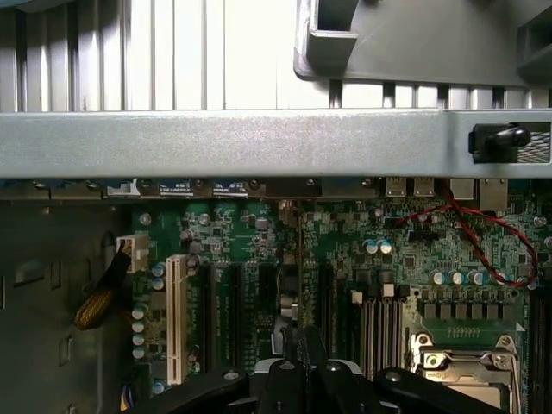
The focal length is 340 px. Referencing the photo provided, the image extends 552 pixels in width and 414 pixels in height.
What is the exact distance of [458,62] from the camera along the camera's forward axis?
24.1 centimetres

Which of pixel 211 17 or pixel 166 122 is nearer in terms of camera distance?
pixel 166 122

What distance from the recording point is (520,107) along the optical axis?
9.62 inches

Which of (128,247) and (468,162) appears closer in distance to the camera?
(468,162)

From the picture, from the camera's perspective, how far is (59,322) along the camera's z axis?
0.578 ft

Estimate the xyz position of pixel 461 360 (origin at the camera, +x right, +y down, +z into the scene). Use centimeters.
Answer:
(12.6, 10.2, 22.8)

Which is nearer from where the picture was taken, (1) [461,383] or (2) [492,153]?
(2) [492,153]

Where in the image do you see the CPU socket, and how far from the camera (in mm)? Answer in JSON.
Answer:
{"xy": [461, 354], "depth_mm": 228}

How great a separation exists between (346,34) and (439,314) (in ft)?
0.627

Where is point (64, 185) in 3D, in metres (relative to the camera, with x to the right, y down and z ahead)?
(-0.077, -0.010, 0.123)

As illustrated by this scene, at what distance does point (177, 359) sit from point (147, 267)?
0.214ft

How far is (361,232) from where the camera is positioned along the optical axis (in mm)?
233

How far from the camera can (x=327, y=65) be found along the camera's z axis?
0.245m

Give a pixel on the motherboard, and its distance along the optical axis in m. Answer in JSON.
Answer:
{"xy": [345, 259], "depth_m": 0.234}

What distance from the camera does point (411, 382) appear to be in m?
0.094

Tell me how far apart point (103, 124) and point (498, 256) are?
0.249 metres

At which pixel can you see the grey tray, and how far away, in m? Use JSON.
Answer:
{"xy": [388, 43], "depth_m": 0.242}

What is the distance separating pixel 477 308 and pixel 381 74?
0.572ft

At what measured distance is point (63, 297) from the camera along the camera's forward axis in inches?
7.06

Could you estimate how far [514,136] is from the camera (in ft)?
0.239
